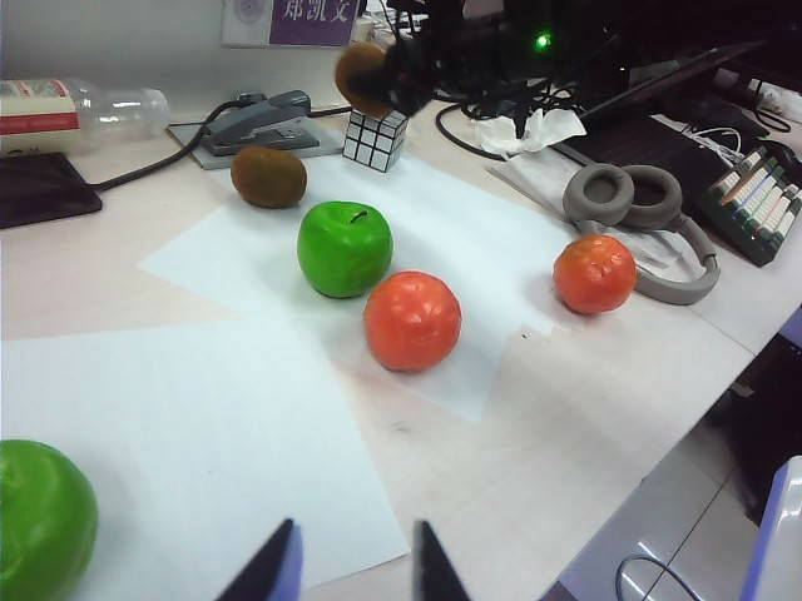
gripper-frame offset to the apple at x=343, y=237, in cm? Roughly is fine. 5 to the left; 9 down; 35 forward
